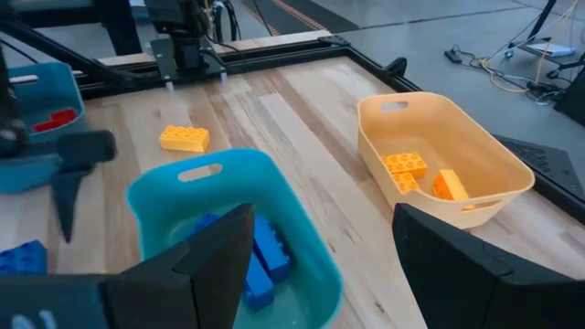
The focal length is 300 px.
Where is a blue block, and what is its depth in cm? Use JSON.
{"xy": [275, 260], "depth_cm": 27.8}
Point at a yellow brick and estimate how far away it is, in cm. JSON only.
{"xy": [181, 138], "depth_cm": 42.9}
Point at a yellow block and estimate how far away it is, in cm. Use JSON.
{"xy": [409, 182], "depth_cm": 37.8}
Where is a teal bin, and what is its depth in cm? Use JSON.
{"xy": [171, 201], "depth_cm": 32.0}
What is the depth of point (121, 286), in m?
0.04
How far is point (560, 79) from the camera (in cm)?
266.6
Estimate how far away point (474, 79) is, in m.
2.64
